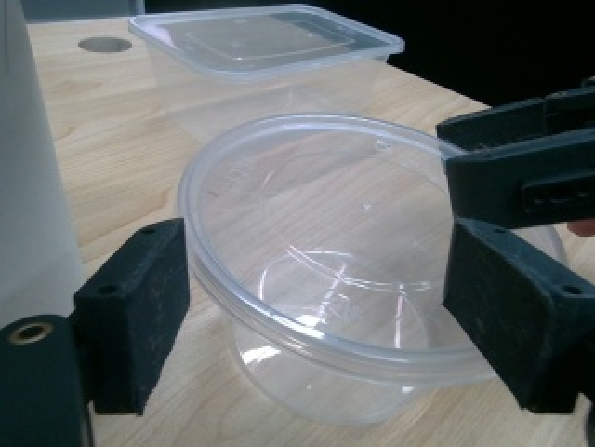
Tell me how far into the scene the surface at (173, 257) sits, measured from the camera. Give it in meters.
0.089 meters
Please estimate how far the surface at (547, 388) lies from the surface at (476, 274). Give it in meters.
0.025 meters
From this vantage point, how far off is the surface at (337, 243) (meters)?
0.198 meters
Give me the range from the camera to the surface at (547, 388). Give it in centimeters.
7.0 centimeters
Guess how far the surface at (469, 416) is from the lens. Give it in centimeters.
15.1 centimeters
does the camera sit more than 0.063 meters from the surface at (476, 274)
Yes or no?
Yes
